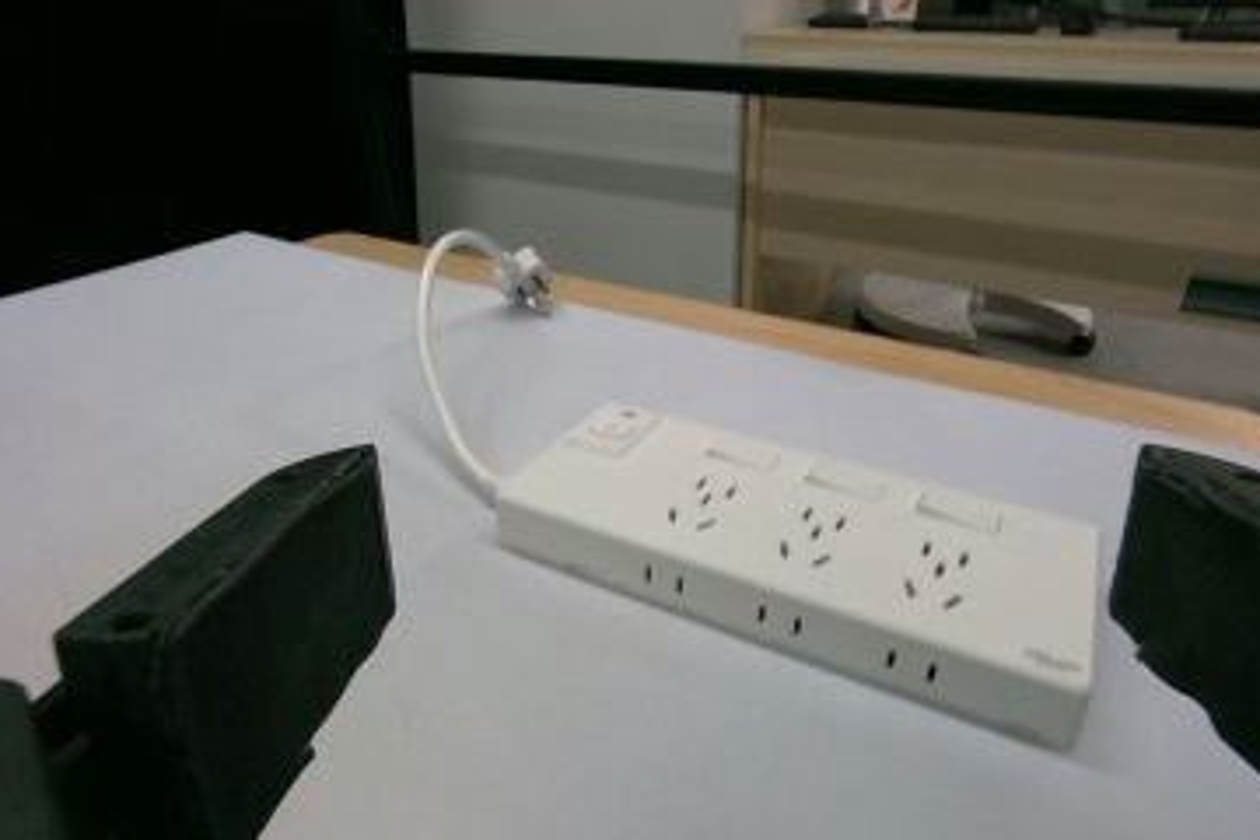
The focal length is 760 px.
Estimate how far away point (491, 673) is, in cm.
24.8
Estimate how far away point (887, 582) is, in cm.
25.1
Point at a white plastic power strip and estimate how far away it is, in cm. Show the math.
Pixel: (915, 586)
Edge pixels: (540, 459), (1094, 644)
Apparent span = sqrt((1094 - 540)**2 + (644 - 459)**2) = 584 px
Actual span ~ 20.8 cm
Depth = focal length * actual span / apparent span = 760 * 20.8 / 584 = 27.1 cm
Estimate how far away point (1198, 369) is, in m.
1.898
